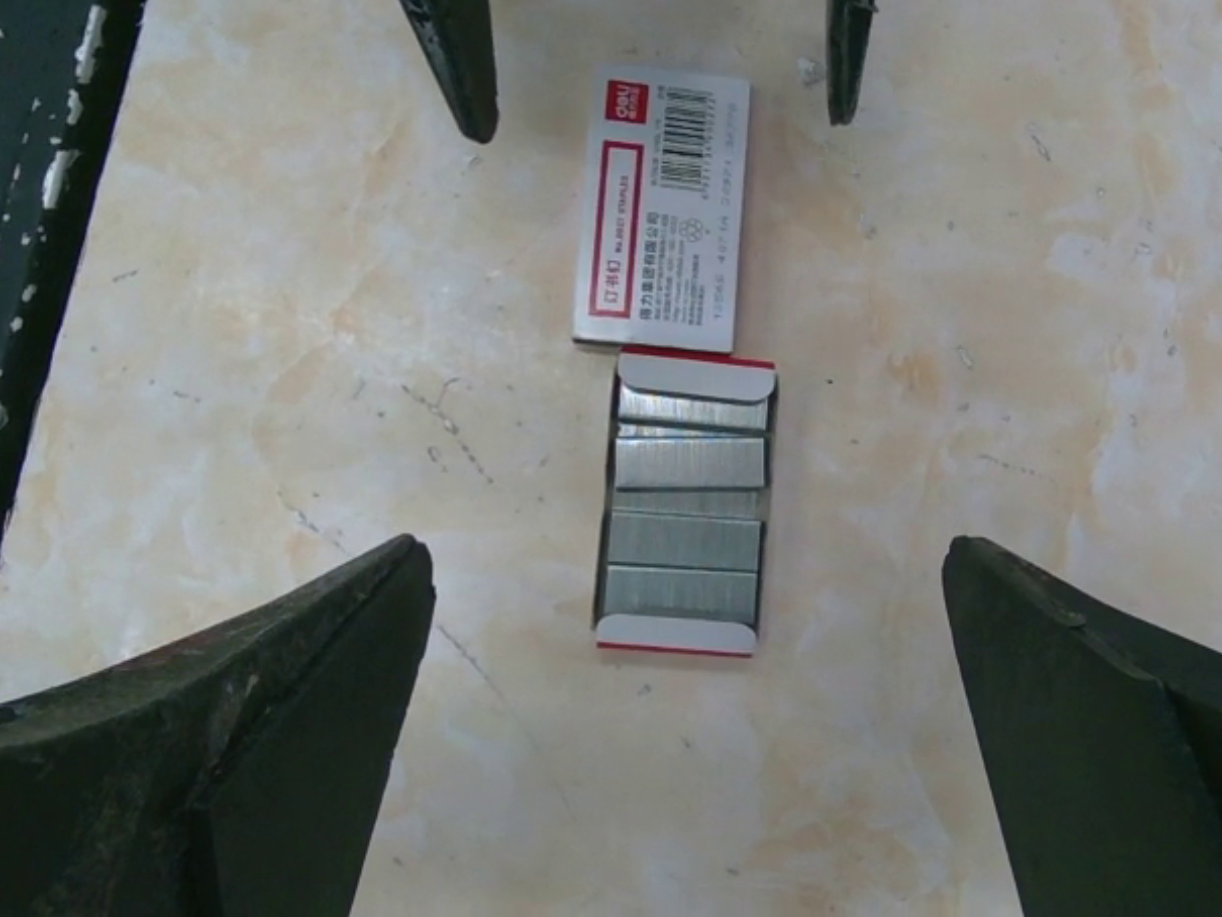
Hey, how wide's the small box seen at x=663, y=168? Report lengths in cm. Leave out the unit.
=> 3.8
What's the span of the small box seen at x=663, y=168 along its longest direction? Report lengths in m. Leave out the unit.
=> 0.067
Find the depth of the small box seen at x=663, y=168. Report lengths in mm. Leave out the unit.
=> 211
